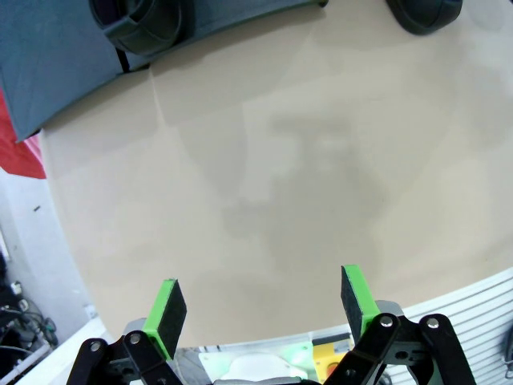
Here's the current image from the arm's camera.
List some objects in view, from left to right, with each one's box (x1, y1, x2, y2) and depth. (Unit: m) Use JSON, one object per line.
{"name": "red cloth", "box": [0, 92, 46, 179], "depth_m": 0.734}
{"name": "dark gray folded board", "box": [0, 0, 327, 140], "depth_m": 0.260}
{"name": "yellow plastic part", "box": [313, 342, 346, 383], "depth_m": 0.457}

